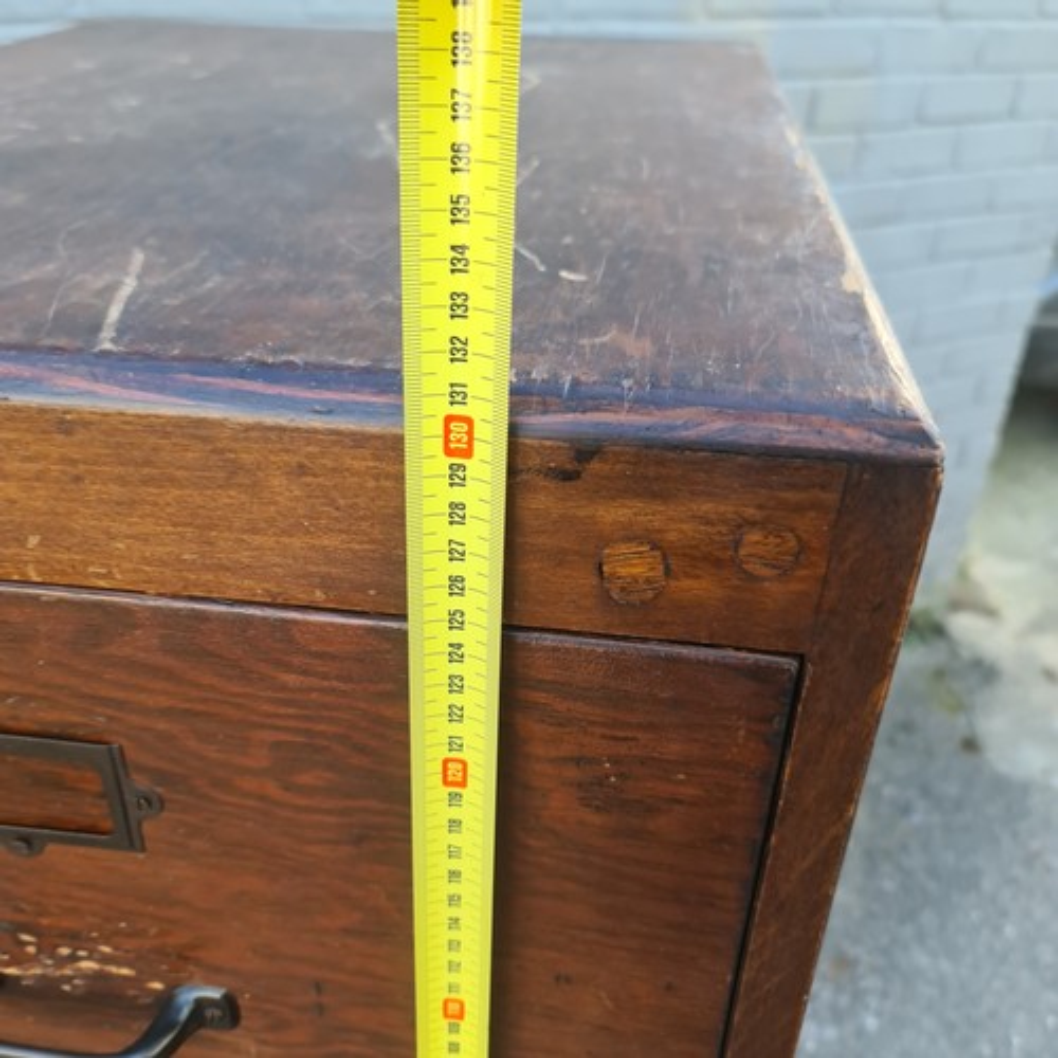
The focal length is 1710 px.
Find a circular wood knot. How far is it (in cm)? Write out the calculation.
Pixel: (633, 572)
Opposite edges: (599, 570), (667, 572)
Size in pixels = √((667 − 599)² + (572 − 570)²) = 68 px
Actual size ≈ 1.8 cm
Depth = focal length × actual size / size in pixels = 1710 × 1.8 / 68 = 45.3 cm
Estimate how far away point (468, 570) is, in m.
0.45
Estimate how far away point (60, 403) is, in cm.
44.6
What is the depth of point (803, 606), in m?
0.45
